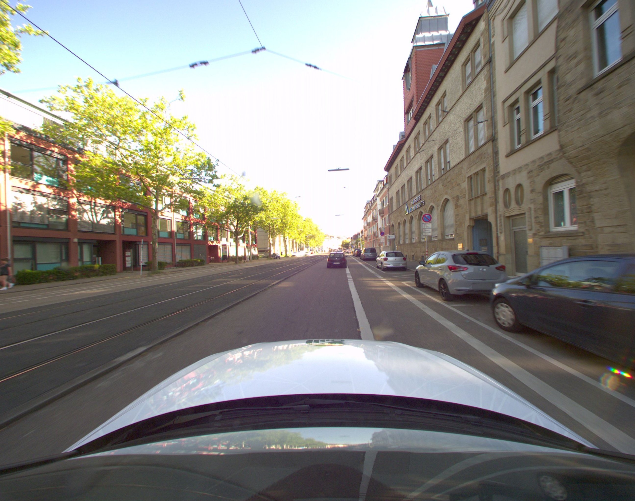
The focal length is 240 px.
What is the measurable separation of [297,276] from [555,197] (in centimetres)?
1211

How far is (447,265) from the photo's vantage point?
700 cm

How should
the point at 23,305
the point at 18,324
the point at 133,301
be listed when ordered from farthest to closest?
the point at 23,305, the point at 133,301, the point at 18,324

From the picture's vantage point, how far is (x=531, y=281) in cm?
385

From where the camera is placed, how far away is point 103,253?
22.5 m

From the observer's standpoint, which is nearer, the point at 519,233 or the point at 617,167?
the point at 617,167

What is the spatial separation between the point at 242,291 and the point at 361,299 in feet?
13.7

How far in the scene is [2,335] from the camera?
4569mm

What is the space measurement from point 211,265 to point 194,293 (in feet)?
96.1

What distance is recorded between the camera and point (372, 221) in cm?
5466

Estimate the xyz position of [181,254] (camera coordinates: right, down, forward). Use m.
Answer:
(-18.73, 0.71, 31.70)

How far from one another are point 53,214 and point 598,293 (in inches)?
1162

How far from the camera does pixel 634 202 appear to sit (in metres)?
5.86

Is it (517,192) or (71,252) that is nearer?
(517,192)

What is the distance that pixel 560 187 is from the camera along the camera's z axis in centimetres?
830

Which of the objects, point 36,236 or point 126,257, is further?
point 126,257

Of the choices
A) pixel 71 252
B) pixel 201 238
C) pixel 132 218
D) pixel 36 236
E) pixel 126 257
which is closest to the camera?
pixel 36 236

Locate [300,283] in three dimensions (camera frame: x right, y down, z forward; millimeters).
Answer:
(-1024, 1598, 11223)

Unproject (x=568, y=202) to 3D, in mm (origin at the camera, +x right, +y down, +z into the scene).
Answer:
(8350, -1563, 8057)

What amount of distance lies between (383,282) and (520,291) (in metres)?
6.99

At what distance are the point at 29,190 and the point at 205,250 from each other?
21.3 metres

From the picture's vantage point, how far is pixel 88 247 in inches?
800

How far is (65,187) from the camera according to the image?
61.3ft
